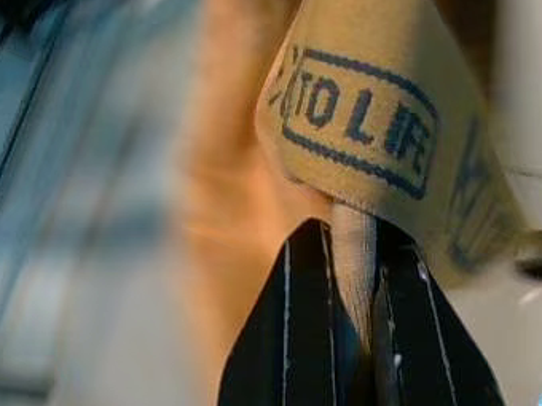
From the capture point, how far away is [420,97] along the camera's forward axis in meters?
0.094

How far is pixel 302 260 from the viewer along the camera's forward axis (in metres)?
0.086

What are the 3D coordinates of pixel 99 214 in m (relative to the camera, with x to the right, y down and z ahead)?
(-0.265, 0.016, 1.009)

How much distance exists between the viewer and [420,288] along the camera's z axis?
8.4 cm

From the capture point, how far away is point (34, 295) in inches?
39.27

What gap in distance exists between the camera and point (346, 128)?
9.3 cm

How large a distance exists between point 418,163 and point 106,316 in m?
0.920

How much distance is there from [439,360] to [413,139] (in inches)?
1.38

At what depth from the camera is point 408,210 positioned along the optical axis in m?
0.096

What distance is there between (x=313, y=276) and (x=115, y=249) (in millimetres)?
936

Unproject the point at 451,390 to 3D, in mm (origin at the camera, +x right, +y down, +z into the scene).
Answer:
(19, 20, 70)

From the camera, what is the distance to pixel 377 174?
0.093 meters

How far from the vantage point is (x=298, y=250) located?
3.42 inches

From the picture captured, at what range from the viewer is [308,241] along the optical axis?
89 millimetres

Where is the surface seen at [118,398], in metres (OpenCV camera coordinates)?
(-0.212, 0.272, 0.929)
